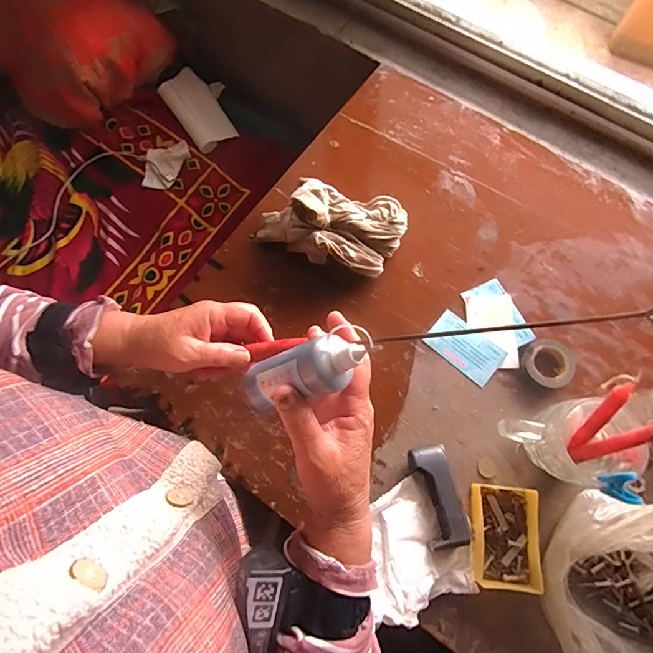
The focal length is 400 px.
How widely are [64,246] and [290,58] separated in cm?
56.2

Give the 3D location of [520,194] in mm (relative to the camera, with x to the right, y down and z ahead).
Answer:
(268, -182, 550)

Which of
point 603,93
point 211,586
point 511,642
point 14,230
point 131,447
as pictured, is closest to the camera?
point 211,586

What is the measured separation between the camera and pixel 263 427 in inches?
17.93

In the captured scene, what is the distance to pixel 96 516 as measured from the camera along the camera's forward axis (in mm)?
225

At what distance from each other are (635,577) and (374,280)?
41.5 cm

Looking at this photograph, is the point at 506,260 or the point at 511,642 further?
the point at 506,260

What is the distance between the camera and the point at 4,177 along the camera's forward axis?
0.826m

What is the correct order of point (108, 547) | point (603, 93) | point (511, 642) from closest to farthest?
point (108, 547) < point (511, 642) < point (603, 93)

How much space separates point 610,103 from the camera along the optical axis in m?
0.588

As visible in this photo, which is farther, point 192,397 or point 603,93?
point 603,93

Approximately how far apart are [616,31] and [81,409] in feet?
9.096

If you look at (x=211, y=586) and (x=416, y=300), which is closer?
(x=211, y=586)

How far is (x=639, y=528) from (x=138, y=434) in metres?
0.461

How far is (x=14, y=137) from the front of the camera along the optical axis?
0.847 metres

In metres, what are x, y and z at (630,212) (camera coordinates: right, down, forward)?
(0.415, -0.155, 0.543)

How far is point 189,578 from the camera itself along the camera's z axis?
24.7 centimetres

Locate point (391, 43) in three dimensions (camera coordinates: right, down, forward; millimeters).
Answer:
(107, -464, 653)

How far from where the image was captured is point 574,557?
1.261ft

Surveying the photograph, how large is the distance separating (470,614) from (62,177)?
100.1 cm

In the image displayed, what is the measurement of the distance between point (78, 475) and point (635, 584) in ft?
1.688

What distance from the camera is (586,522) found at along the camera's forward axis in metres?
0.397

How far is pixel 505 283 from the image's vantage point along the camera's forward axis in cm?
50.9
